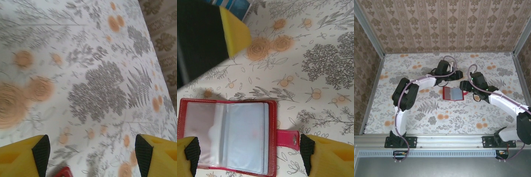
Operator check: the credit cards near 235,3 left or right of TCP? Answer in JSON. -> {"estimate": "left"}
how much further does the gripper need to advance to be level with the credit cards near 235,3
[cm] Answer in JSON. -> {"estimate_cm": 22.6}
For pointing straight at the credit cards near 235,3, is the needed shift up or down in the camera frame? Answer in JSON. -> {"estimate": "up"}
